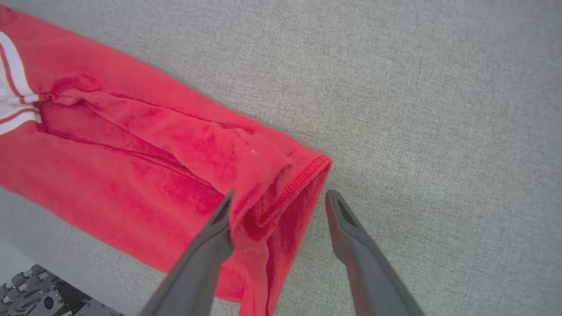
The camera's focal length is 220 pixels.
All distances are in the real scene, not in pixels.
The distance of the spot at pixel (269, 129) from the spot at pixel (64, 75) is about 190 mm.
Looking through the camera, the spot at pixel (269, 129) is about 158 mm away.
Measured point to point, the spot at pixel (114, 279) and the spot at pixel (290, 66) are 223 mm apart.
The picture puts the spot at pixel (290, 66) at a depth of 173 mm.
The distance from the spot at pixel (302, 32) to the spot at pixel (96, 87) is 178 mm.
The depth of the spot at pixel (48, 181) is 176 mm.
